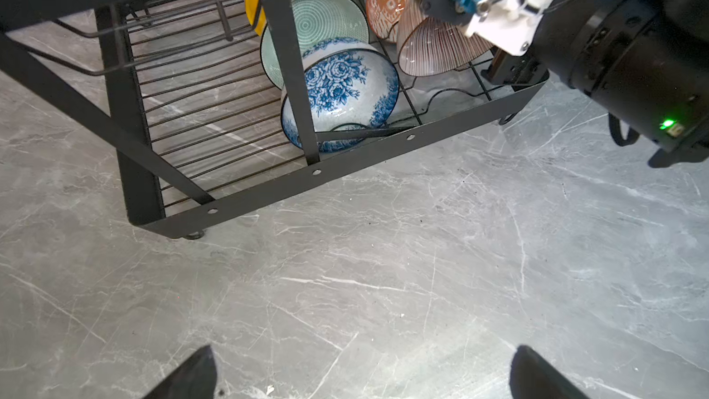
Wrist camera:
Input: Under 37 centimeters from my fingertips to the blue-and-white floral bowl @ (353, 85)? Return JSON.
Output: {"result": true}
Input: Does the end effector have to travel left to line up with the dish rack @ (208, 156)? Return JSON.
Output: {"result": true}
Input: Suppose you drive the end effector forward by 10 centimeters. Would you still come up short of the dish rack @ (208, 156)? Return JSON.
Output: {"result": true}
